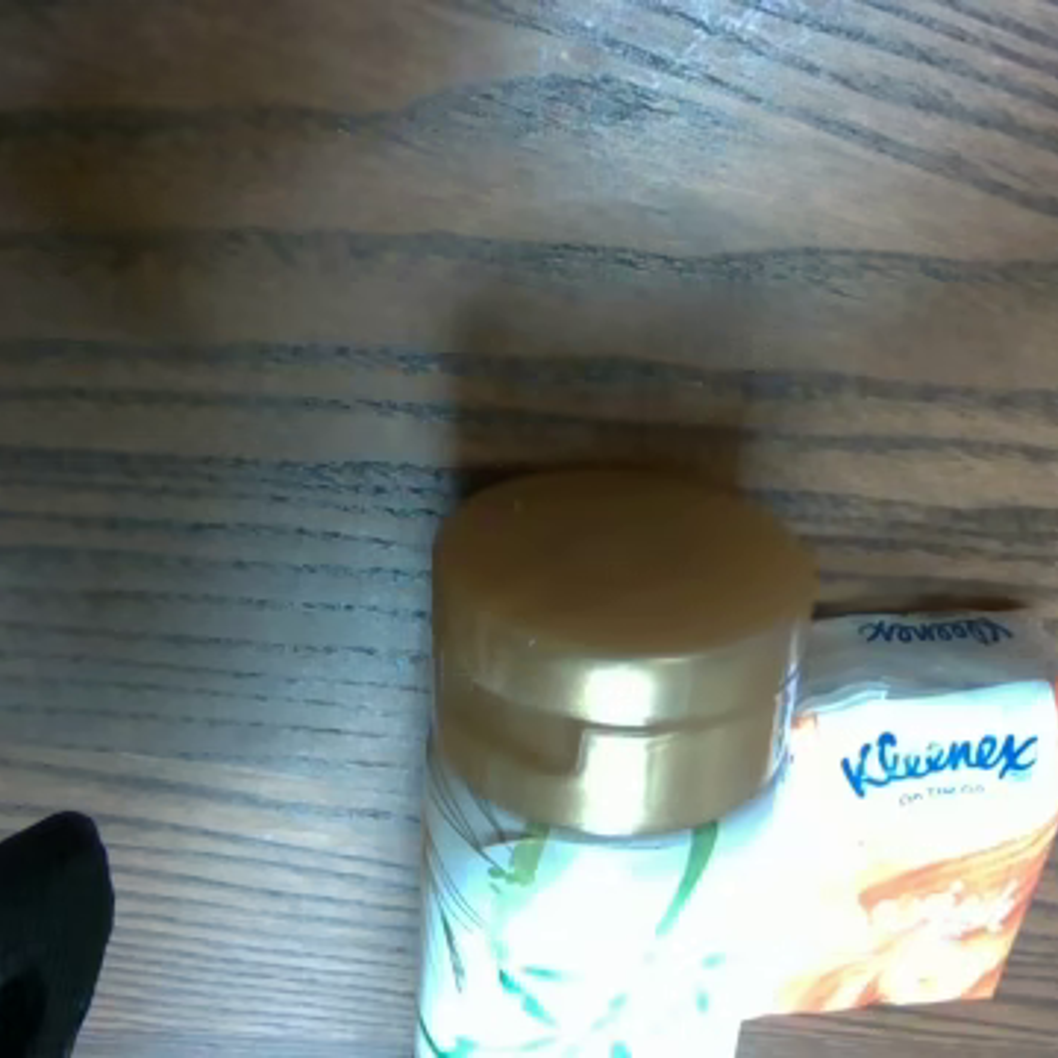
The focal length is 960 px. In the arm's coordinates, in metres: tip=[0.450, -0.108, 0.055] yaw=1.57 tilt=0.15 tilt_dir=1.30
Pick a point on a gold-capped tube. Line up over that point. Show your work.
Gold-capped tube: at (615, 633)
Where the gripper would land: (562, 771)
Error right in the image ≈ 0.006 m
Error up in the image ≈ 0.015 m
Image right, in the arm's axes = (cos(yaw), sin(yaw)) = (cos(1.57), sin(1.57)) = (0.001, 1.000)
Image up, in the arm's axes = (-sin(yaw), cos(yaw)) = (-1.000, 0.001)
Move = error right × image right + error up × image up = 0.006 × (0.001, 1.000) + 0.015 × (-1.000, 0.001) = (-0.015, 0.006) m
Goal = tip + move = (0.450, -0.108) + (-0.015, 0.006) = (0.435, -0.102) m
Length of the move = √((-0.015)² + 0.006²) = 0.016 m
Lined up to begin with (within 0.02 m)? 0.016 < 0.02, so yes
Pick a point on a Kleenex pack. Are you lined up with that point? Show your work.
Kleenex pack: at (924, 824)
Where the gripper would land: (562, 771)
Error right in the image ≈ 0.058 m
Error up in the image ≈ -0.034 m
Image right, in the arm's axes = (cos(yaw), sin(yaw)) = (cos(1.57), sin(1.57)) = (0.001, 1.000)
Image up, in the arm's axes = (-sin(yaw), cos(yaw)) = (-1.000, 0.001)
Move = error right × image right + error up × image up = 0.058 × (0.001, 1.000) + (-0.034) × (-1.000, 0.001) = (0.034, 0.058) m
Goal = tip + move = (0.450, -0.108) + (0.034, 0.058) = (0.484, -0.050) m
Length of the move = √(0.034² + 0.058²) = 0.067 m
Lined up (within 0.02 m)? 0.067 ≥ 0.02, so no
